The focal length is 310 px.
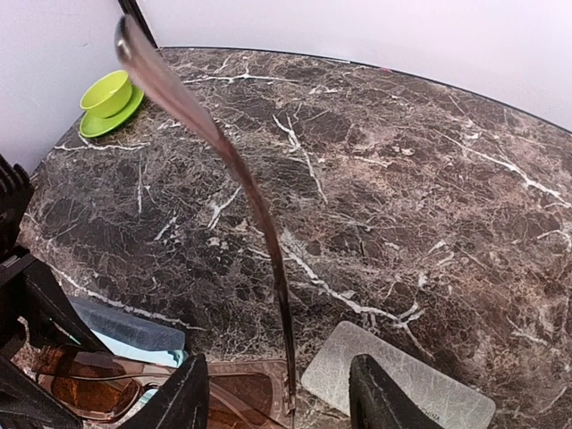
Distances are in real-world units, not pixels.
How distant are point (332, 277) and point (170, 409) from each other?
24.2 centimetres

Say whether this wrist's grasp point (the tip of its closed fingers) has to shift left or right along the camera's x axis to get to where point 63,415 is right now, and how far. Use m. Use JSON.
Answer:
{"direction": "left", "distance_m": 0.106}

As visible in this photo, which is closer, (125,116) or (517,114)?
(517,114)

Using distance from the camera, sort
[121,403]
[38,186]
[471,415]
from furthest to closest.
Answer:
[38,186], [471,415], [121,403]

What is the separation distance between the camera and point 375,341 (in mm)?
221

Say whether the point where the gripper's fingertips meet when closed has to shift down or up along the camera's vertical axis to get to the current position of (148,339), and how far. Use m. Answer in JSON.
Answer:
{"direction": "down", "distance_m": 0.043}

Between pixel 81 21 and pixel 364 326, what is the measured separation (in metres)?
0.806

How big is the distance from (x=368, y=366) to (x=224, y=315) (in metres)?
0.229

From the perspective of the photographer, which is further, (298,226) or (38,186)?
(38,186)

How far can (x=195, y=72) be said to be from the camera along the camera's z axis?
1.771 ft

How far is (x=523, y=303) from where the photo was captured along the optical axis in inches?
9.17

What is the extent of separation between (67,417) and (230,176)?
12.50 inches

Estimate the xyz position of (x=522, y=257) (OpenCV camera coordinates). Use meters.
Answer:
(0.264, 0.046, 0.256)

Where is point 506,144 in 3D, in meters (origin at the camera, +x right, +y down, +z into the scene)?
(0.313, -0.097, 0.332)

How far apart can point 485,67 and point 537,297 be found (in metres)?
0.348

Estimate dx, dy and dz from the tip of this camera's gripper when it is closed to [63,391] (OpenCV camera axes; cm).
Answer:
(-11.2, 4.1, 2.1)

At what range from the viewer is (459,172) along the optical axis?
324mm

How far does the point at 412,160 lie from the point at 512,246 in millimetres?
158

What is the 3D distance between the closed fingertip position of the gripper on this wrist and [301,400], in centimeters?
18.2

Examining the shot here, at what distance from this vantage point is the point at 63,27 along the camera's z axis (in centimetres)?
47.8

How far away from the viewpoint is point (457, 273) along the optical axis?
0.876 feet

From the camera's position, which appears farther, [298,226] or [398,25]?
[398,25]

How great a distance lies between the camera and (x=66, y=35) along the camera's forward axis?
0.494 meters

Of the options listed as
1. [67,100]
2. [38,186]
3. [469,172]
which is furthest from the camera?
[67,100]

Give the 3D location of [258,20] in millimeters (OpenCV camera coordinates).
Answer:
(-36, -374, 507)

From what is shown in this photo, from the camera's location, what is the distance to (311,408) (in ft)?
0.756

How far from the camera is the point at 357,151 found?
0.366 metres
